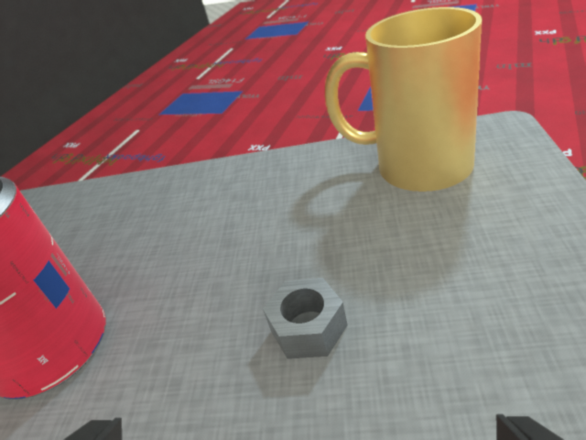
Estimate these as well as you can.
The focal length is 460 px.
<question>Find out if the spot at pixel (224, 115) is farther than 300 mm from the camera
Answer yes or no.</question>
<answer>Yes.</answer>
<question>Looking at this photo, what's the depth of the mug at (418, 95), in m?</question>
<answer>0.289 m.</answer>
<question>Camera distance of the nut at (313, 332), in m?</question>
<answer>0.232 m.</answer>
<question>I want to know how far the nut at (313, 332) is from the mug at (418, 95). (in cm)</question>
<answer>16.3 cm.</answer>
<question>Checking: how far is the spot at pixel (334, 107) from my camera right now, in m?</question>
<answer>0.347 m.</answer>
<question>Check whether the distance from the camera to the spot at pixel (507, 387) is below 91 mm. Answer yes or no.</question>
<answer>No.</answer>
